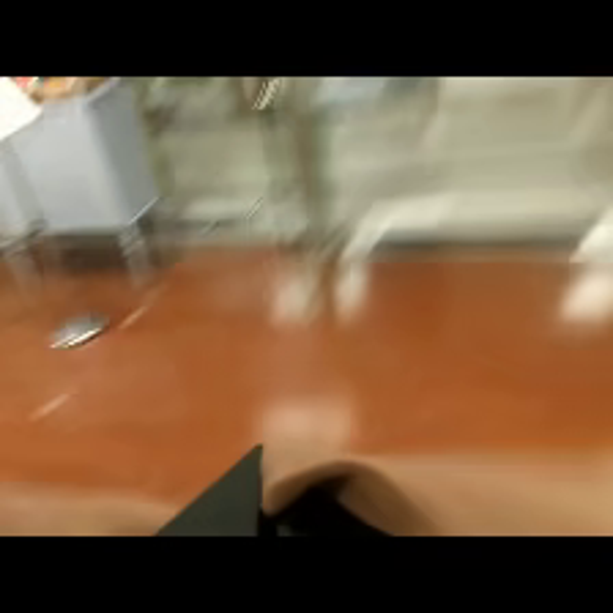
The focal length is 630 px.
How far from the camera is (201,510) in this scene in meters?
0.143

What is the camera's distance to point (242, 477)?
0.543ft

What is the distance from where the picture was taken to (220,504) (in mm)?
147
